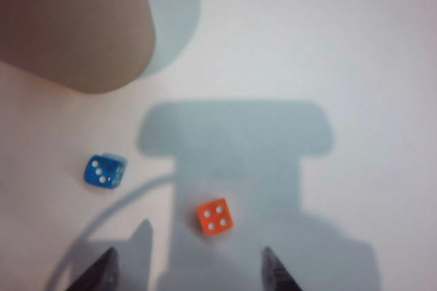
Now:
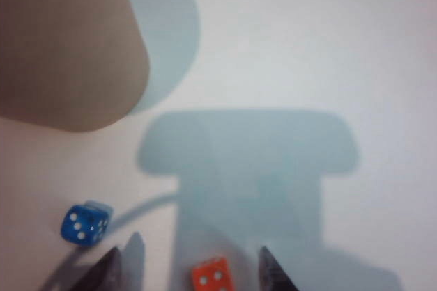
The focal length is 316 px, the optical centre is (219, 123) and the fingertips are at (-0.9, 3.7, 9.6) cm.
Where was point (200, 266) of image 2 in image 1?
[204, 203]
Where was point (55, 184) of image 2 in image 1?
[75, 137]
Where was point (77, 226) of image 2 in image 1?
[98, 171]
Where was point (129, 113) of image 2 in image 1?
[137, 78]
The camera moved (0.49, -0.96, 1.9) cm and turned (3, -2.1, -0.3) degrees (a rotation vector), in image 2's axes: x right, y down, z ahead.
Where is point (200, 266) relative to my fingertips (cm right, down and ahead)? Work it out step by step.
In image 1: (204, 203)
Lens distortion: small
Without the rotation = (204, 203) rotated by (-3, 2.1, 0.3) degrees = (215, 221)
Parallax in y = 221 − 266 = -45 px
Pixels from centre = 221 − 123 = 98 px
Depth = (focal length × move down − pixels from centre × move ahead) / parallax = (316 × (-0.96) − 98 × 1.9) / (-45) = (-303.36 − 186.2) / (-45) = -489.56 / (-45) = 10.9 cm
Right of the camera = (x − centre x) × depth / focal length = (200 − 219) × 10.9 / 316 = -0.7 cm
Down from the camera = (y − centre y) × depth / focal length = (266 − 123) × 10.9 / 316 = 4.9 cm
From the fingertips = (right, down, depth) − fingertips = (-0.7, 4.9, 10.9) − (-0.9, 3.7, 9.6) = (0.2, 1.2, 1.3) cm
Between the fingers? maybe
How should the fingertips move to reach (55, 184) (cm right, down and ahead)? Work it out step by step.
In image 1: (75, 137)
Lens distortion: small
Without the rotation = (75, 137) rotated by (-3, 2.1, 0.3) degrees = (88, 153)
Parallax in x = 88 − 55 = 33 px
Pixels from centre = 88 − 219 = -131 px
Depth = (focal length × move right − pixels from centre × move ahead) / parallax = (316 × 0.49 − (-131) × 1.9) / 33 = (154.84 − (-248.9)) / 33 = 403.74 / 33 = 12.2 cm
Right of the camera = (x − centre x) × depth / focal length = (55 − 219) × 12.2 / 316 = -6.3 cm
Down from the camera = (y − centre y) × depth / focal length = (184 − 123) × 12.2 / 316 = 2.4 cm
From the fingertips = (right, down, depth) − fingertips = (-6.3, 2.4, 12.2) − (-0.9, 3.7, 9.6) = (-5.4, -1.3, 2.6) cm
Between the fingers? no
